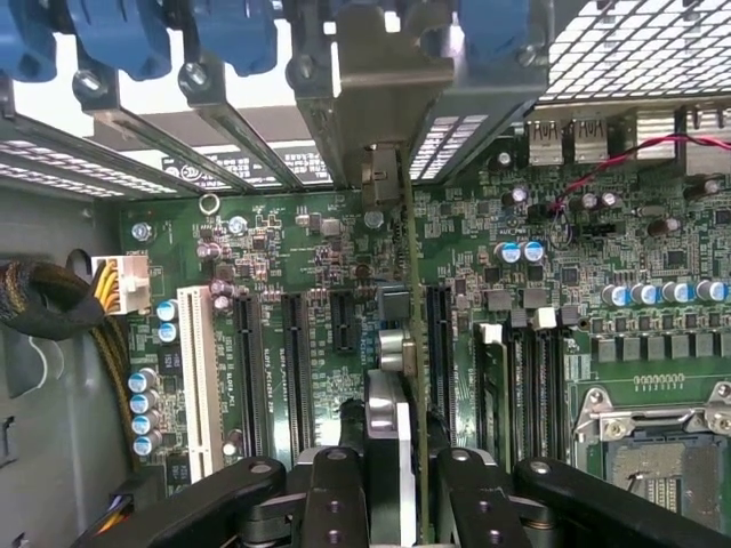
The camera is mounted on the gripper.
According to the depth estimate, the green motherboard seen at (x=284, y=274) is 194mm from the camera.
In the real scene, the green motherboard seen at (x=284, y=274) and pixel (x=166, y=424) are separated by 84mm, point to point.
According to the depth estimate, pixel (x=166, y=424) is 196mm from the camera.
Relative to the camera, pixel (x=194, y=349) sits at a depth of 185mm.
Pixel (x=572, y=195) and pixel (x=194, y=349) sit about 171mm from each other.
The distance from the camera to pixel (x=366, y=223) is 191mm.
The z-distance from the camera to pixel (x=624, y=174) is 189mm.
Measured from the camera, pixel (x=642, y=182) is 190mm away.
